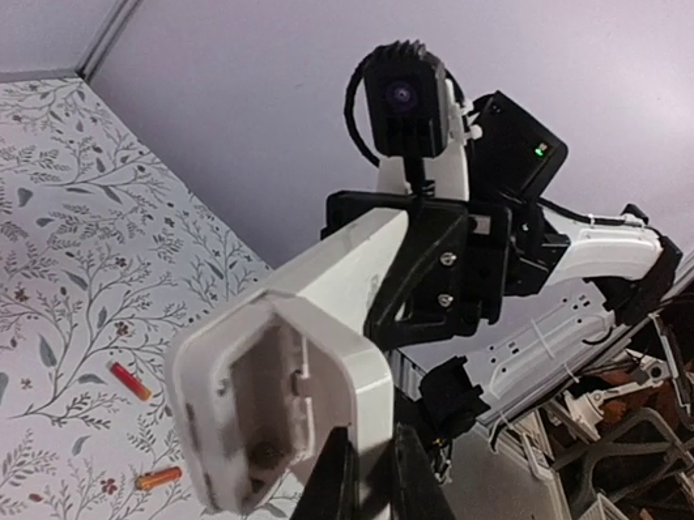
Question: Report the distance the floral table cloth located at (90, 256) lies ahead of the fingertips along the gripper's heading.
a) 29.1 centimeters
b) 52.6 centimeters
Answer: a

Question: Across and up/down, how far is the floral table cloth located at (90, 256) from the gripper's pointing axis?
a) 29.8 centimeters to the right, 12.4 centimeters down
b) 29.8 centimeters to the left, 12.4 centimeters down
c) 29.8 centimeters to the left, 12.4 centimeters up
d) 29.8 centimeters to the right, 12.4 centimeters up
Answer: b

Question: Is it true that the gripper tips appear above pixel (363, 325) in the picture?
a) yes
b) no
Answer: b

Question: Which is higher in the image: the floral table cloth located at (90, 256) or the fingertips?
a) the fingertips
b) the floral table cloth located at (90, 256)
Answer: b

